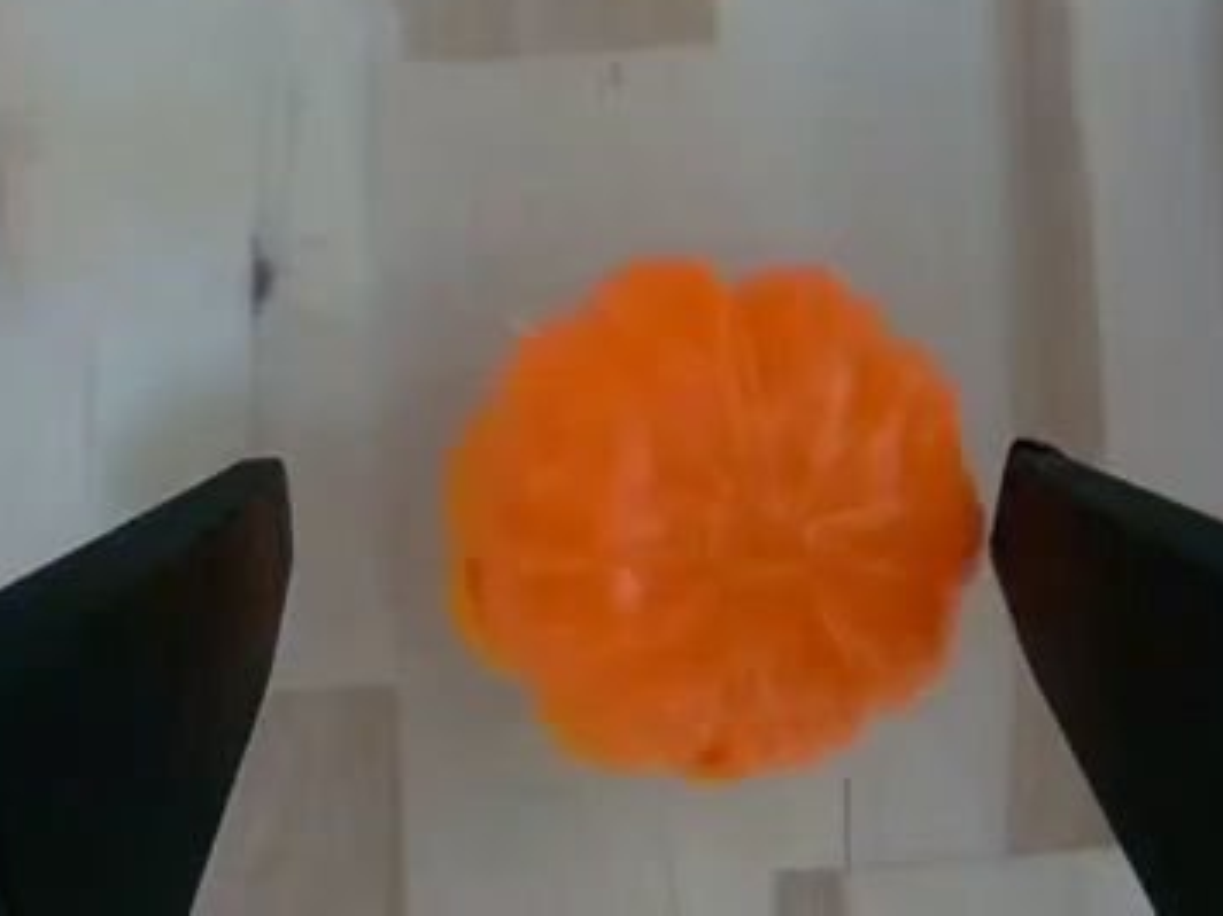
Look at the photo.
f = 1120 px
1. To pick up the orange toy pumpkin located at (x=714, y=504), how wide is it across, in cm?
Around 5.0 centimetres, I'd say.
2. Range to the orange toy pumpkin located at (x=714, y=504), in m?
That's 0.098 metres.
